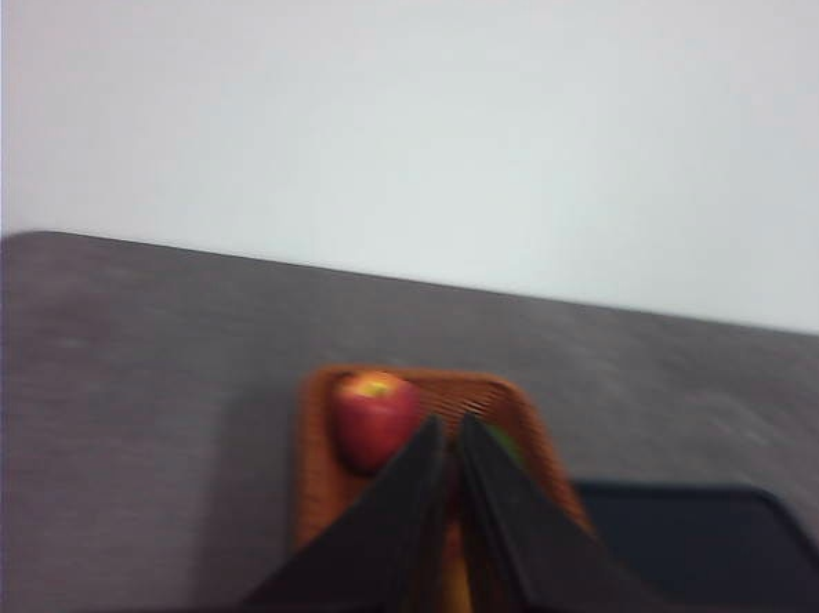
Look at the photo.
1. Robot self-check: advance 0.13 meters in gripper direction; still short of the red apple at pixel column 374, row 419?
yes
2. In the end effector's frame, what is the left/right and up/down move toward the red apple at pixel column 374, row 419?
left: 58 millimeters, down: 184 millimeters
